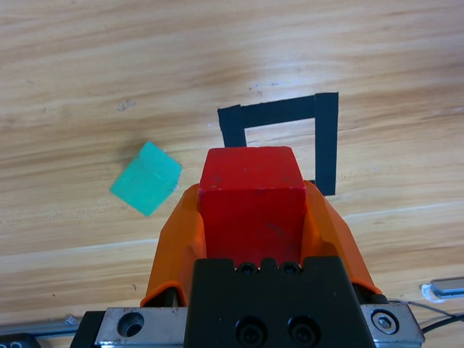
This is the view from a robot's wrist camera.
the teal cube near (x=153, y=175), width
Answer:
4.0 cm.
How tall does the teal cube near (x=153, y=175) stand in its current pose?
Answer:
4.1 cm.
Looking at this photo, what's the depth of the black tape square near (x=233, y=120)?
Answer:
24.9 cm.
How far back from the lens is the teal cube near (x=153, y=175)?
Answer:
22.8 cm.
